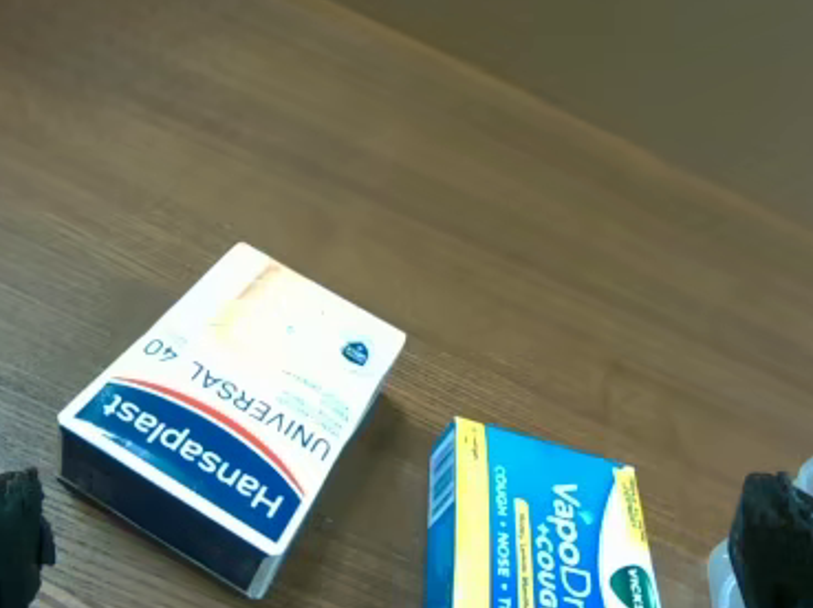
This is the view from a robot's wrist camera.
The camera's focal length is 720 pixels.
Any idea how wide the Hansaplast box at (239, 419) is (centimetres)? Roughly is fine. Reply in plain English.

Probably around 8 cm.

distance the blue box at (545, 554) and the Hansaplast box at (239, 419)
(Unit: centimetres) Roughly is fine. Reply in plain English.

I'd say 11 cm.

